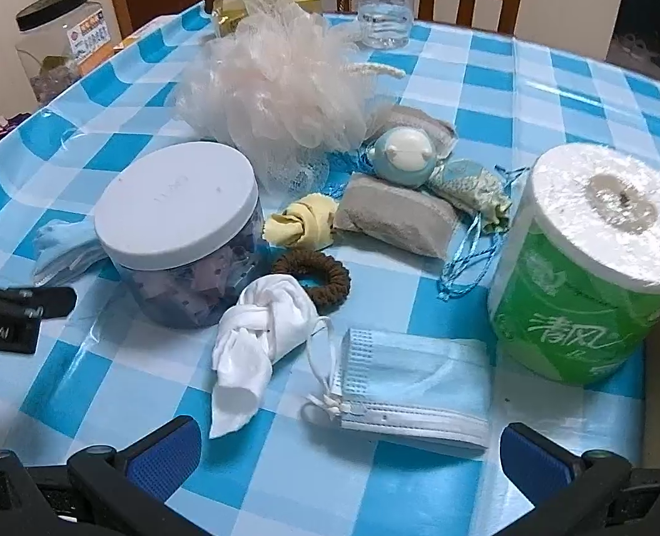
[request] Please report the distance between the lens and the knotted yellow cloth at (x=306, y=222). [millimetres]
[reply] about 300 millimetres
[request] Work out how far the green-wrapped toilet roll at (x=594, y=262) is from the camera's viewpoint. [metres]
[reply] about 0.175 metres
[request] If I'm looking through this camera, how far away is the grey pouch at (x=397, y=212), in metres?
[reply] about 0.306 metres
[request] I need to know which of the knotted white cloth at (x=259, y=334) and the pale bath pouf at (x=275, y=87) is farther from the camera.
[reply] the pale bath pouf
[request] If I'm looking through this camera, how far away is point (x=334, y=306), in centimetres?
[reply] about 28.5 centimetres
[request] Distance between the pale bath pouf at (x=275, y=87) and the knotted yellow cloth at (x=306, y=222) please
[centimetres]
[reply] about 10.1 centimetres
